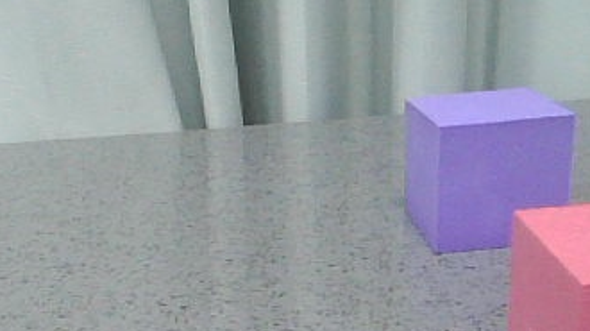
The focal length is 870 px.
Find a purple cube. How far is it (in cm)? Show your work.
Pixel: (488, 152)
Opposite edges: (406, 169), (569, 169)
Span in pixels = 569 - 406 = 163 px
Real span ~ 7.7 cm
Distance = focal length * real span / span in pixels = 870 * 7.7 / 163 = 41.1 cm
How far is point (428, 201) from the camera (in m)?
0.41
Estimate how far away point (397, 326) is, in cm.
33.8
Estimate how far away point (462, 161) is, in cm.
38.5
